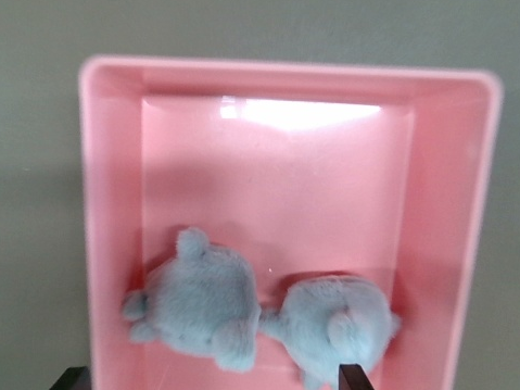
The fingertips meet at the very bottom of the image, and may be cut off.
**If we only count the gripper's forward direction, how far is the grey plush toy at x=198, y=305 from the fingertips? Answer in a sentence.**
Along the tool axis, the grey plush toy at x=198, y=305 sits beyond the tool tip by 13.8 centimeters.

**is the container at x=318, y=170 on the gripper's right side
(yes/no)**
Yes

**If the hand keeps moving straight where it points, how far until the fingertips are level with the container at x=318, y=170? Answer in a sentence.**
Only counting the approach direction, the container at x=318, y=170 is forward of the fingertip plane by 18.8 centimeters.

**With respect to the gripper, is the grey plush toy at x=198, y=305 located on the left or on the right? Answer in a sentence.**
In the photo, the grey plush toy at x=198, y=305 is found to the left of the gripper.

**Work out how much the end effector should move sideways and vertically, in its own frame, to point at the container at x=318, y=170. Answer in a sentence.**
To center the container at x=318, y=170 on the tool axis, the gripper moves 7.4 centimeters to the right and 7.9 centimeters up.

